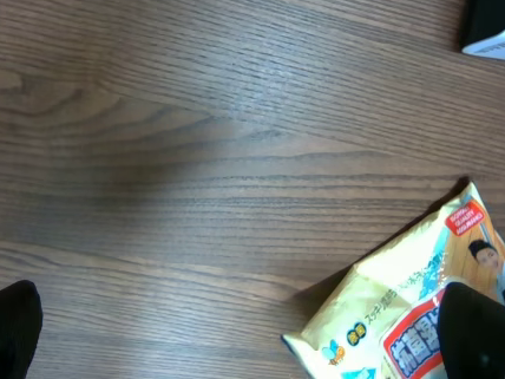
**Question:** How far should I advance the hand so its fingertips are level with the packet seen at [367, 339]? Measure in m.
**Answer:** 0.154m.

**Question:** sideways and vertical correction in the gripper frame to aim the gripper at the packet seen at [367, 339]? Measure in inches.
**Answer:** Right: 4.4in, down: 7.8in.

